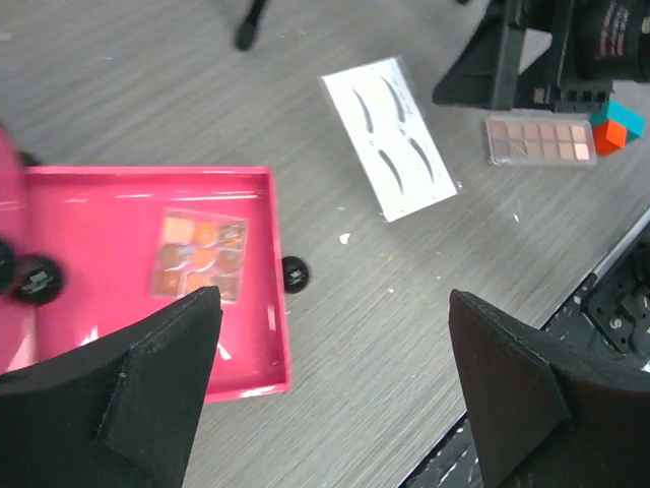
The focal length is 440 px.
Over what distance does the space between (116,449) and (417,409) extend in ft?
1.110

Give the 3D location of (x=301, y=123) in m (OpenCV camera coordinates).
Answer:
(-0.022, -0.110, 0.405)

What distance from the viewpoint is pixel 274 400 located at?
0.354m

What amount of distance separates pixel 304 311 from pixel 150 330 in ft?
0.896

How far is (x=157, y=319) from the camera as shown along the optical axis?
11.4cm

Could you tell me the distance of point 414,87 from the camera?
0.441m

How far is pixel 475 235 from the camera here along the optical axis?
0.426 metres

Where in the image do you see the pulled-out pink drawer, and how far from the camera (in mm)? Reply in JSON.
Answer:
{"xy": [105, 214], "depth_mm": 338}

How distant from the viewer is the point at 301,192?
1.287ft

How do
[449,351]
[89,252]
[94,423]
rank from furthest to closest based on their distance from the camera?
[449,351]
[89,252]
[94,423]

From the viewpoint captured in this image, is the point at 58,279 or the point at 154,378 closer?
the point at 154,378

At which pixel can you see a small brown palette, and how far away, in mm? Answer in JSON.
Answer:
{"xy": [199, 255], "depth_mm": 346}

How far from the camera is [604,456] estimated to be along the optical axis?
2.41 inches

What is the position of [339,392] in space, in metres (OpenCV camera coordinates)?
(0.013, 0.125, 0.367)

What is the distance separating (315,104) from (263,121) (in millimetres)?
53

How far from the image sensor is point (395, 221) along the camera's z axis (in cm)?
40.8

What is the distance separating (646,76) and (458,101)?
11.9 cm

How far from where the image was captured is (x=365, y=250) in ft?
1.299

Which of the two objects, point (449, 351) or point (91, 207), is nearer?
point (91, 207)
